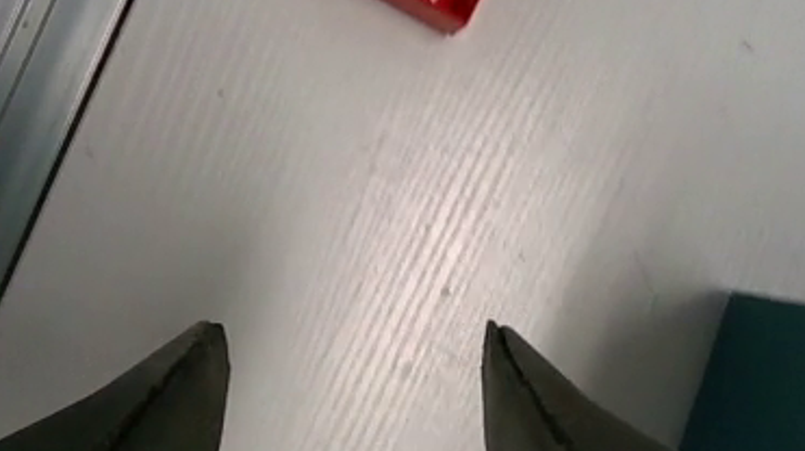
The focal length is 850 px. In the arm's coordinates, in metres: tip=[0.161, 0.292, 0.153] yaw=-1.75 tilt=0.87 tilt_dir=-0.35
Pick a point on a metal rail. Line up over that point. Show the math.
Metal rail: at (18, 85)
Going straight down, the gripper lands at: (286, 283)
Error right in the image ≈ -0.086 m
Error up in the image ≈ 0.064 m
Image right, in the arm's axes = (cos(yaw), sin(yaw)) = (cos(-1.75), sin(-1.75)) = (-0.178, -0.984)
Image up, in the arm's axes = (-sin(yaw), cos(yaw)) = (0.984, -0.178)
Move = error right × image right + error up × image up = -0.086 × (-0.178, -0.984) + 0.064 × (0.984, -0.178) = (0.078, 0.073) m
Target = tip + move = (0.161, 0.292) + (0.078, 0.073) = (0.239, 0.365) m
Length of the move = √(0.078² + 0.073²) = 0.107 m
Lined up before the move (within 0.02 m)? 0.107 ≥ 0.02, so no
